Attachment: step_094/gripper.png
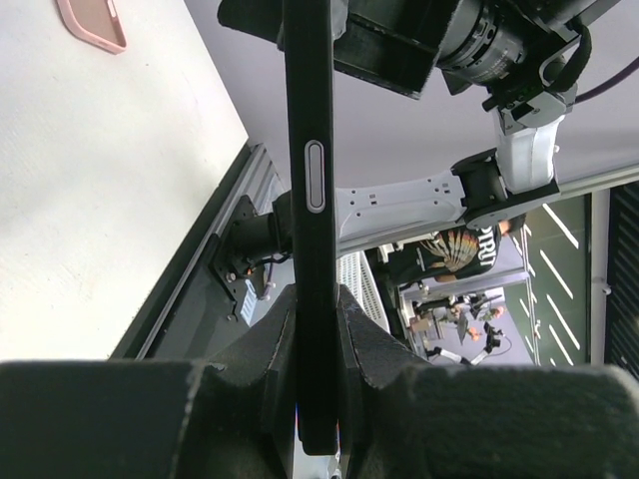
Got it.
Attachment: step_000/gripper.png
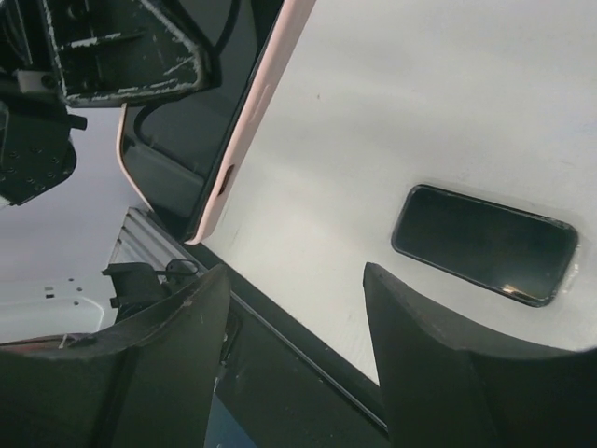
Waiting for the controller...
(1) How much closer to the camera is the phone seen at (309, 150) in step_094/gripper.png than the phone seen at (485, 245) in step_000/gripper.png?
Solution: 224 mm
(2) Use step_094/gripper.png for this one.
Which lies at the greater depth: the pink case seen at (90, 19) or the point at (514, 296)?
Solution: The point at (514, 296)
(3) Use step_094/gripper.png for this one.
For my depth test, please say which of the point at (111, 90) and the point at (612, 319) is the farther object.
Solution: The point at (612, 319)
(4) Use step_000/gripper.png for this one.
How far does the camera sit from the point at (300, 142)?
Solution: 500 mm
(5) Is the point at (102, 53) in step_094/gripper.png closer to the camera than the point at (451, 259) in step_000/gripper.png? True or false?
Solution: False
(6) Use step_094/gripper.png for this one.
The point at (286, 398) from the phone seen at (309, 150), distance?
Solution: 64 mm
